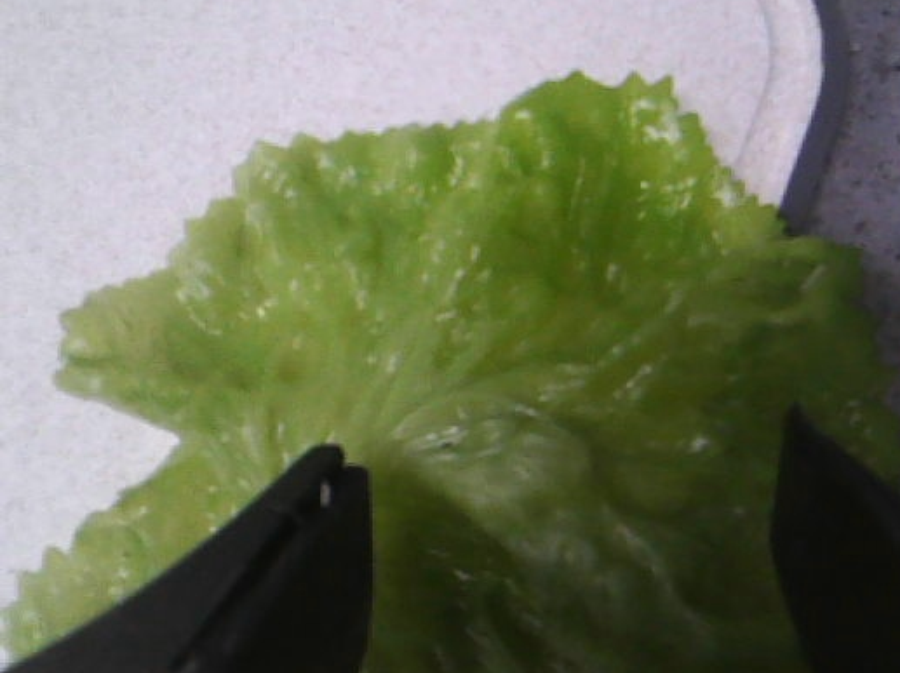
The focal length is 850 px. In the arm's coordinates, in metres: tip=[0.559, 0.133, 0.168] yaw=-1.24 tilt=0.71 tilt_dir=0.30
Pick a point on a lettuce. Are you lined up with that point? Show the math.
Lettuce: at (540, 315)
Spot straight below the gripper: (573, 505)
Error right in the image: about -0.003 m
Error up in the image: about 0.031 m
Image right, in the arm's axes = (cos(yaw), sin(yaw)) = (cos(-1.24), sin(-1.24)) = (0.325, -0.946)
Image up, in the arm's axes = (-sin(yaw), cos(yaw)) = (0.946, 0.325)
Move = error right * image right + error up * image up = -0.003 * (0.325, -0.946) + 0.031 * (0.946, 0.325) = (0.028, 0.013) m
Target = tip + move = (0.559, 0.133) + (0.028, 0.013) = (0.587, 0.146) m
Length of the move = sqrt(0.028^2 + 0.013^2) = 0.031 m
Lined up (within 0.02 m)? 0.031 >= 0.02, so no
